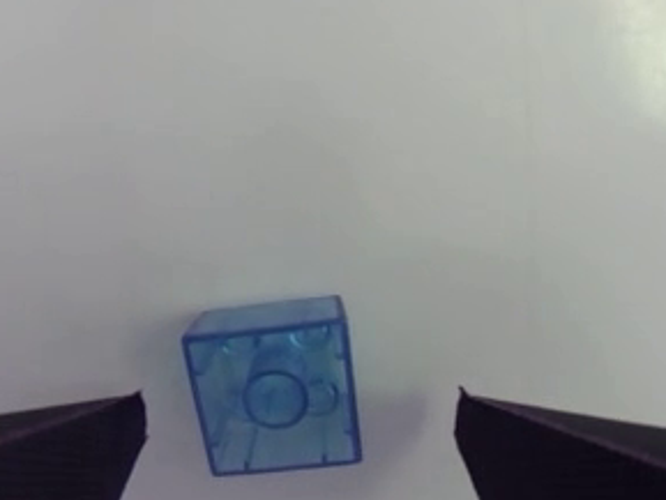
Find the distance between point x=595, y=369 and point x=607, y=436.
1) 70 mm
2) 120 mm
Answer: 1)
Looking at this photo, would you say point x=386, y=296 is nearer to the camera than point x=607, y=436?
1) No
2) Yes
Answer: 1)
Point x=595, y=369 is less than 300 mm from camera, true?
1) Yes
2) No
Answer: 1)
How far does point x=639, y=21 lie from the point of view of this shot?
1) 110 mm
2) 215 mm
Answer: 1)
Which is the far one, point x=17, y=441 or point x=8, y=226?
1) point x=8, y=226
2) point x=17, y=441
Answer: 1)
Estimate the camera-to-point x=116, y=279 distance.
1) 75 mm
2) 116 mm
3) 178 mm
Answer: 2)
